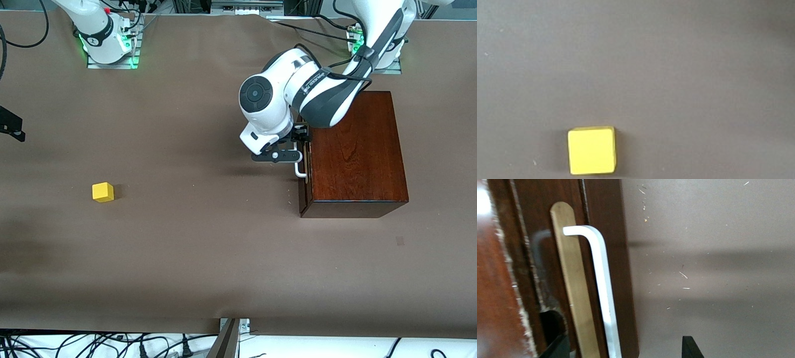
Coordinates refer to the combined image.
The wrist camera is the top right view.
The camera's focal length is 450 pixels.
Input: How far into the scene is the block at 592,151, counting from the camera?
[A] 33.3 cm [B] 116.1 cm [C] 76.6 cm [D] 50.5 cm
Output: D
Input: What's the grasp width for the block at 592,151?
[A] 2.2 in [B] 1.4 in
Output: A
